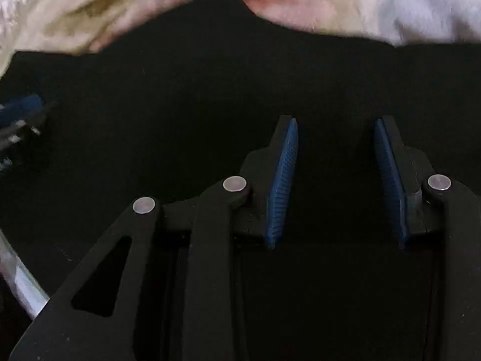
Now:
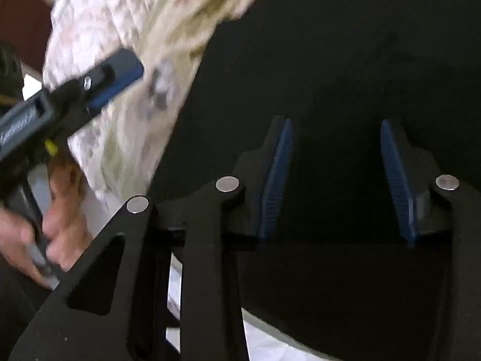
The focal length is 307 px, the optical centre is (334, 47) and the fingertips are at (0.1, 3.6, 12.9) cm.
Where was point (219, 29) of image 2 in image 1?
[101, 39]
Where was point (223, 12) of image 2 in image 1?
[105, 19]
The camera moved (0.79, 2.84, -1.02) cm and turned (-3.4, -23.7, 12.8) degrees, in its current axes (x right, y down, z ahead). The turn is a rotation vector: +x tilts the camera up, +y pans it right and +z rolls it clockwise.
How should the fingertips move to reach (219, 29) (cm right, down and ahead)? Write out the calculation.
In image 1: (101, 39)
Lens distortion: too large to triangulate
Depth ≈ 20.5 cm
Right of the camera ≈ -8.1 cm
Down from the camera ≈ -1.3 cm
From the fingertips = (right, down, depth) - fingertips = (-8.1, -1.3, 20.5) - (0.1, 3.6, 12.9) = (-8.2, -4.9, 7.6) cm
Between the fingers? no
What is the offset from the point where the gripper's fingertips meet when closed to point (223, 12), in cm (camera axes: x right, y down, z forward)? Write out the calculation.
In image 1: (105, 19)
Lens distortion: too large to triangulate
Depth ≈ 27.9 cm
Right of the camera ≈ -10.6 cm
Down from the camera ≈ -3.4 cm
From the fingertips = (right, down, depth) - fingertips = (-10.6, -3.4, 27.9) - (0.1, 3.6, 12.9) = (-10.7, -7.0, 15.0) cm
Between the fingers? no
